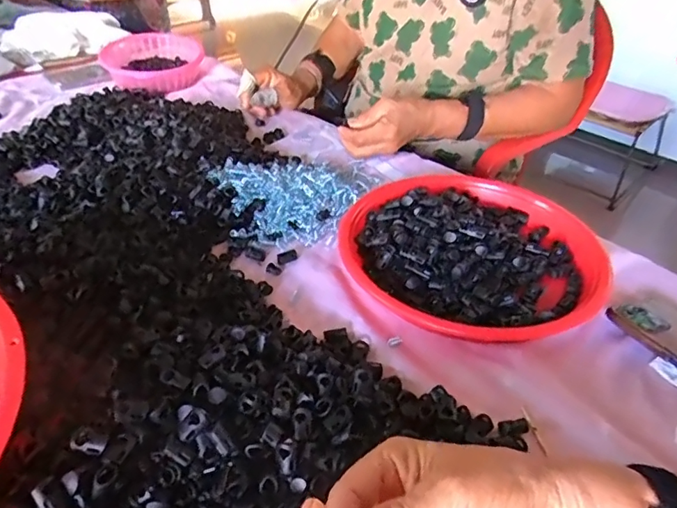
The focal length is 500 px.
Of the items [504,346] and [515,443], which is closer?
[515,443]

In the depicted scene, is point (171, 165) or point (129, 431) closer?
point (129, 431)

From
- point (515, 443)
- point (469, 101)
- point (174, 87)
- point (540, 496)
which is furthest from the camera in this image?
point (174, 87)

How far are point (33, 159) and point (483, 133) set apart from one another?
24.23 inches

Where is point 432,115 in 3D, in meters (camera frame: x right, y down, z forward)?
(0.129, -0.191, 0.686)

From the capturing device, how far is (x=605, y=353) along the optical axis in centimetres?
41.9

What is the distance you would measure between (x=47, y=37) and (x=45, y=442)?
3.243ft

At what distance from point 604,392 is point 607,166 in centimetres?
172.8

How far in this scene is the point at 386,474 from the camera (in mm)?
255

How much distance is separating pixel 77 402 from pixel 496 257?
0.37 metres

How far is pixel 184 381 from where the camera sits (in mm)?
330

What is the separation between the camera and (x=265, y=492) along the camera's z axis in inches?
11.93

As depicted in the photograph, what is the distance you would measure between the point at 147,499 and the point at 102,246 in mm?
222

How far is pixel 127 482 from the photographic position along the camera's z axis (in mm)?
279

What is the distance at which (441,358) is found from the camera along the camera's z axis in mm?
405

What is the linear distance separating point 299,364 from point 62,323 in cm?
17.1

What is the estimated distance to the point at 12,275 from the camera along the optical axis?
368 millimetres

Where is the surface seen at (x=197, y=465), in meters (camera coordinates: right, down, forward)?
(-0.084, 0.127, 0.299)

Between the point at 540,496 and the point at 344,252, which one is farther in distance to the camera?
the point at 344,252

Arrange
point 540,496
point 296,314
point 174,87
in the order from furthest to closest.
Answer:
point 174,87 > point 296,314 > point 540,496

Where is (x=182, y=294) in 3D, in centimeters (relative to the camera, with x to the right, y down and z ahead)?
(-13.1, 3.4, 42.0)

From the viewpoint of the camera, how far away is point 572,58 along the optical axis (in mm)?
676

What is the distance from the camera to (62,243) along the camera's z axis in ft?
1.30
